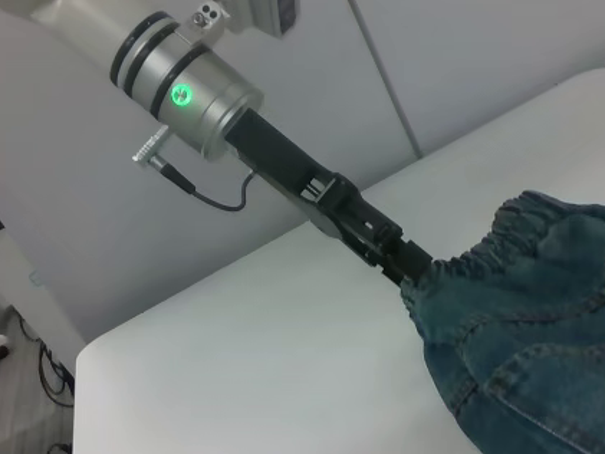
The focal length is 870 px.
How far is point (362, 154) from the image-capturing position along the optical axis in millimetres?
868

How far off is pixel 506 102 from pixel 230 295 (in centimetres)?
34.0

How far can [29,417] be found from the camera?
258.3cm

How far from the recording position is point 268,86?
81.8 cm

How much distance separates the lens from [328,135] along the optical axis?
851 mm

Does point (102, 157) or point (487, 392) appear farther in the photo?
point (102, 157)

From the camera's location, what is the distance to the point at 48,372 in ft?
7.013

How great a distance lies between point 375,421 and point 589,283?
5.99 inches

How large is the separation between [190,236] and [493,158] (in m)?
0.303

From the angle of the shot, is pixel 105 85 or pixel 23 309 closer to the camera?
pixel 105 85

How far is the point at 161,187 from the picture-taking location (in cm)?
84.1

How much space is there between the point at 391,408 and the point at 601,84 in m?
0.450

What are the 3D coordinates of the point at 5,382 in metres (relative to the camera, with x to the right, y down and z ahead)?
(-0.996, 0.523, 2.908)

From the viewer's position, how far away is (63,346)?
5.670 feet

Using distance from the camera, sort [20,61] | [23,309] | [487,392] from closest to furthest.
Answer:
[487,392]
[20,61]
[23,309]

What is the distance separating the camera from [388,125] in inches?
33.90

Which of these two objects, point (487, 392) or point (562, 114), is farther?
point (562, 114)

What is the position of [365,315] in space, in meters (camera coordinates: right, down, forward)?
(0.048, 0.067, 0.655)

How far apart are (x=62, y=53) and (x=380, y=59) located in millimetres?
292

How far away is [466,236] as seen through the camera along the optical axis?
2.268ft

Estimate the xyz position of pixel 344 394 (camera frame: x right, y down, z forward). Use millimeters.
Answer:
(28, 111, 574)

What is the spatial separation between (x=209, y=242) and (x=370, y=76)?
0.747 ft

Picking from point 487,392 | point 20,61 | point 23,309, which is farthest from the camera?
point 23,309
